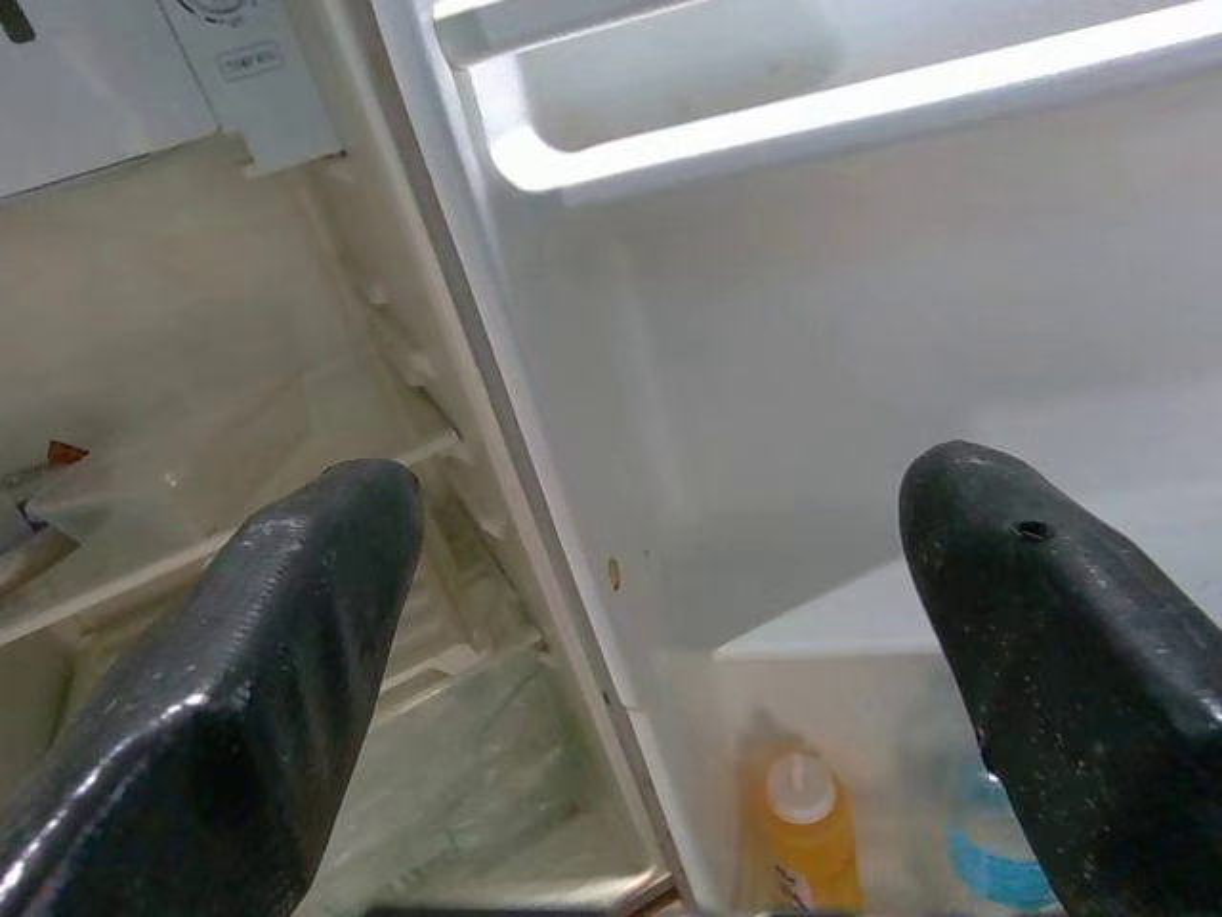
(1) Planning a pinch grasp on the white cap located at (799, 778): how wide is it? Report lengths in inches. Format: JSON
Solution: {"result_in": 1.4}
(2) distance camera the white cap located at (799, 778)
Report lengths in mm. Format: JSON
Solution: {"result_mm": 425}
